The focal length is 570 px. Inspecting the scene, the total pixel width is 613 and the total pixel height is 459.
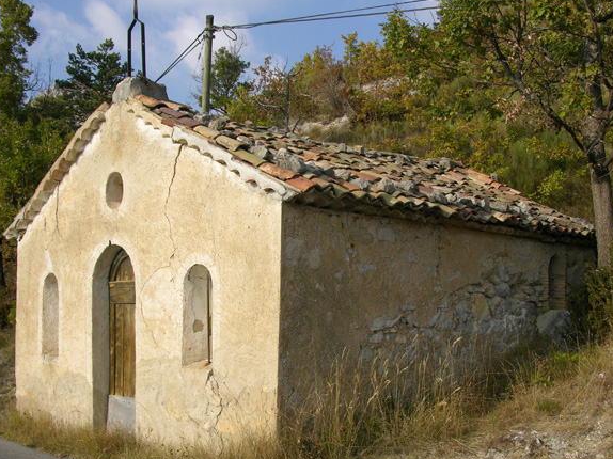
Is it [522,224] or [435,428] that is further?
[522,224]

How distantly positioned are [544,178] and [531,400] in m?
8.74

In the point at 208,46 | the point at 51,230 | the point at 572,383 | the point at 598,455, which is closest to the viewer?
the point at 598,455

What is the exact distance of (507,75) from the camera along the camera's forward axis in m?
9.89

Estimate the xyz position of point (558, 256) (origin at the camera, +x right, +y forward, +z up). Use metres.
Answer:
(4.28, 9.62, -0.46)

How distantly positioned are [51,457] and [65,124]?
17031 millimetres

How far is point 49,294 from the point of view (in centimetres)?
844

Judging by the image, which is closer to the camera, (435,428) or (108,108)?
(435,428)

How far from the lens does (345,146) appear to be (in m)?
9.65

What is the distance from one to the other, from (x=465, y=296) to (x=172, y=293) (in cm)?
384

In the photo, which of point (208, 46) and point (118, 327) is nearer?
point (118, 327)

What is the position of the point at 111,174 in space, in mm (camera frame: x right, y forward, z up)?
(-2506, 7428, 707)

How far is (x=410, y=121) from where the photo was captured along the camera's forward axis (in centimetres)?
1949

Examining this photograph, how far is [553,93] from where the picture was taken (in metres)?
10.5

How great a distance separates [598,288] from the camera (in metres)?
8.60

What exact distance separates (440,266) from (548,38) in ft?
17.4

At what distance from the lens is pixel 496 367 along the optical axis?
794 centimetres

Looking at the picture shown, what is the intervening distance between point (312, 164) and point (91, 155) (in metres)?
3.27

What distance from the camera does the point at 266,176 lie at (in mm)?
5553

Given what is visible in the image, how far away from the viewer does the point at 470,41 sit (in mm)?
11396

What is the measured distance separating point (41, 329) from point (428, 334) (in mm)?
5456

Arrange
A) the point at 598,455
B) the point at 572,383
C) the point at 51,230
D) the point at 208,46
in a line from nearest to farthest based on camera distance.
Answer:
the point at 598,455, the point at 572,383, the point at 51,230, the point at 208,46

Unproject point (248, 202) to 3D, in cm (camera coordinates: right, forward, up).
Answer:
(-59, 581, 28)
